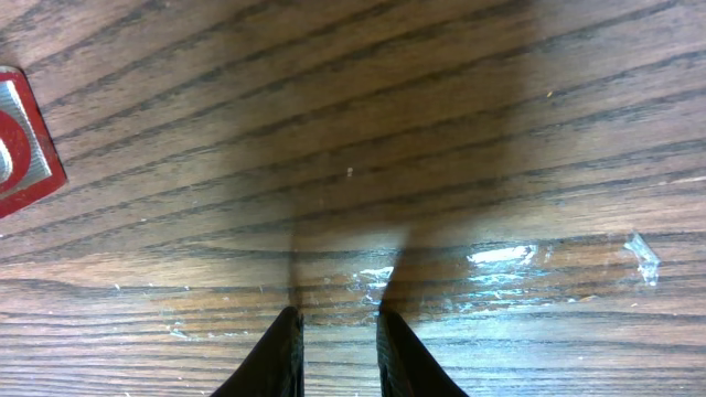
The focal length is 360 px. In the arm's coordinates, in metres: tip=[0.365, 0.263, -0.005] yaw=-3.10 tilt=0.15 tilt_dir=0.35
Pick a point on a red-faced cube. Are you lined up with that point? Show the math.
Red-faced cube: pixel (33, 176)
Going straight down, the gripper lands at: (351, 317)
Error right in the picture ≈ -0.076 m
Error up in the picture ≈ 0.039 m
Picture right, in the arm's axes = (cos(yaw), sin(yaw)) = (cos(-3.10), sin(-3.10)) = (-0.999, -0.042)
Picture up, in the arm's axes = (-sin(yaw), cos(yaw)) = (0.042, -0.999)
Move = error right × picture right + error up × picture up = -0.076 × (-0.999, -0.042) + 0.039 × (0.042, -0.999) = (0.078, -0.036) m
Target = tip + move = (0.365, 0.263) + (0.078, -0.036) = (0.443, 0.227) m
Distance to move = √(0.078² + (-0.036)²) = 0.086 m
Lined up (within 0.02 m)? 0.086 ≥ 0.02, so no
